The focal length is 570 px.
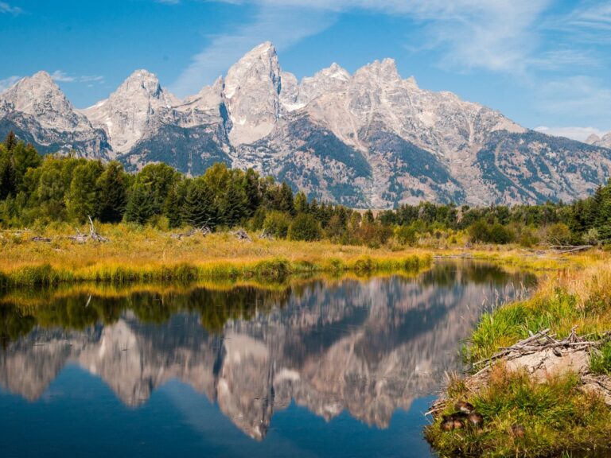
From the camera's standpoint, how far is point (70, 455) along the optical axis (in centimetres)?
1064

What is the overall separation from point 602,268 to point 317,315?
1233cm

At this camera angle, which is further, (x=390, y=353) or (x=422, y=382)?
(x=390, y=353)

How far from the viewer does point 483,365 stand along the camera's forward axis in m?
14.2

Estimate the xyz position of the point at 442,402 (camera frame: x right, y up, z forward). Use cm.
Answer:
(291, -369, 1223)

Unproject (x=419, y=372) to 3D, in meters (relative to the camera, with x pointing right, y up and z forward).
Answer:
(3.42, -4.31, 17.24)

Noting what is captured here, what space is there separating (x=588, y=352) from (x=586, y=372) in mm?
552

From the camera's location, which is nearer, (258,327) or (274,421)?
(274,421)

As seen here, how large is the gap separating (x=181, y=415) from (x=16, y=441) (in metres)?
3.56

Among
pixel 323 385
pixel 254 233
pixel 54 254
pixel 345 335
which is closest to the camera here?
pixel 323 385

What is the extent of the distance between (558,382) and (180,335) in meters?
14.4

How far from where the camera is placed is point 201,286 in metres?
36.9

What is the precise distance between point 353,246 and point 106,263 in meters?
38.5

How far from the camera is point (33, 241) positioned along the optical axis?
4388cm

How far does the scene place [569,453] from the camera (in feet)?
33.6

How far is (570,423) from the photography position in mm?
10903

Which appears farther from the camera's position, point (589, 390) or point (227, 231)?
point (227, 231)

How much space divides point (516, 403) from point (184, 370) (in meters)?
9.86

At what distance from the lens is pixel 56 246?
140 feet

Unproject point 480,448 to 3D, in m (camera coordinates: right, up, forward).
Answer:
(3.19, -4.01, 10.56)

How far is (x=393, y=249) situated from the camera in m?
79.2

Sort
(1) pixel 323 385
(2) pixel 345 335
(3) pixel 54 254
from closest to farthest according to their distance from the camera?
(1) pixel 323 385, (2) pixel 345 335, (3) pixel 54 254

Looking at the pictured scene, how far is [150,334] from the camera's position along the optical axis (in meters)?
21.8
